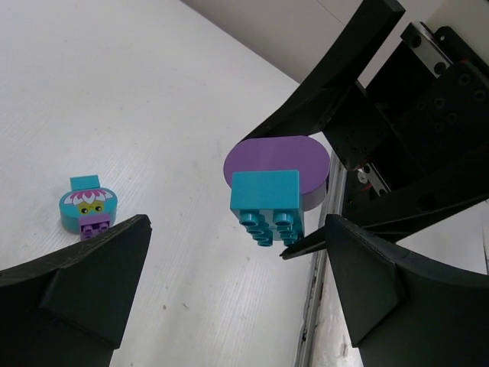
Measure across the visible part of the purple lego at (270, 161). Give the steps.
True size: about 6.0 cm
Edges: (232, 149), (326, 180)
Apparent size = sqrt((326 - 232)^2 + (180 - 149)^2) = 99 px
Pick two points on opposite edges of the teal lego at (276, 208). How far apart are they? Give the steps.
True size: about 3.2 cm
Edges: (231, 210), (302, 207)
Apparent size = sqrt((302 - 231)^2 + (210 - 207)^2) = 71 px
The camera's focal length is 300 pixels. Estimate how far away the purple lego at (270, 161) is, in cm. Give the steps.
Distance = focal length * true size / apparent size = 300 * 6.0 / 99 = 18.2 cm
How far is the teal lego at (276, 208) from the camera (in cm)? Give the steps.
Distance = focal length * true size / apparent size = 300 * 3.2 / 71 = 13.5 cm
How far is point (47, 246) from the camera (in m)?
0.350
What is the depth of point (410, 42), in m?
0.162
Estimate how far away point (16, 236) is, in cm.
34.0
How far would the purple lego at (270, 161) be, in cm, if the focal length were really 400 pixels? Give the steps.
Distance = focal length * true size / apparent size = 400 * 6.0 / 99 = 24.2 cm
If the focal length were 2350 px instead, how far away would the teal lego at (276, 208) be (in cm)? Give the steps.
Distance = focal length * true size / apparent size = 2350 * 3.2 / 71 = 105.9 cm
